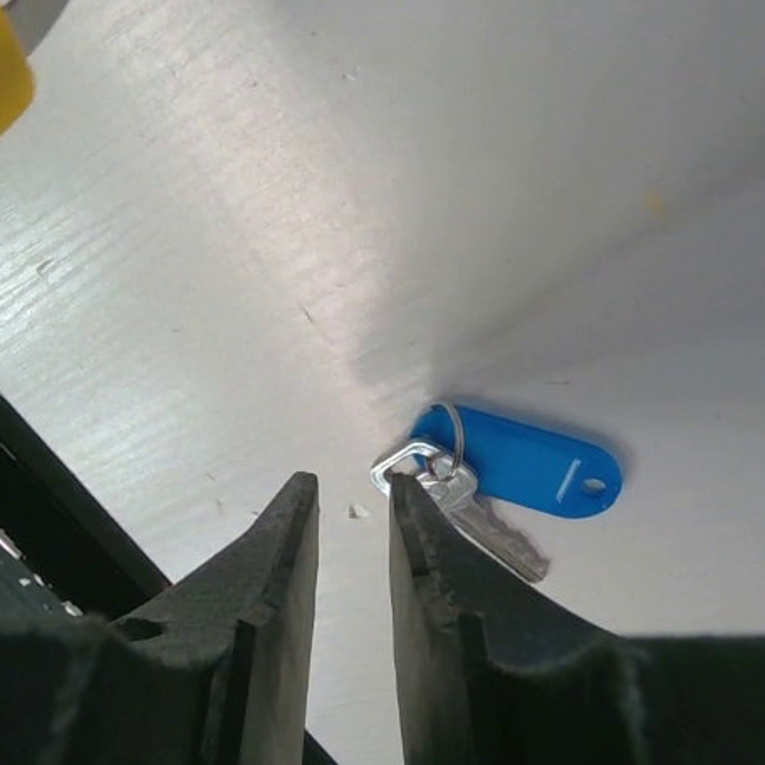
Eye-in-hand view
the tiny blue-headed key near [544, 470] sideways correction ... 1.7 in to the right
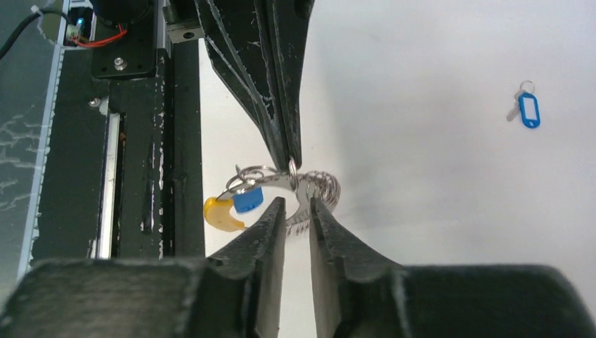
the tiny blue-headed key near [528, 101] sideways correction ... 11.5 in to the right
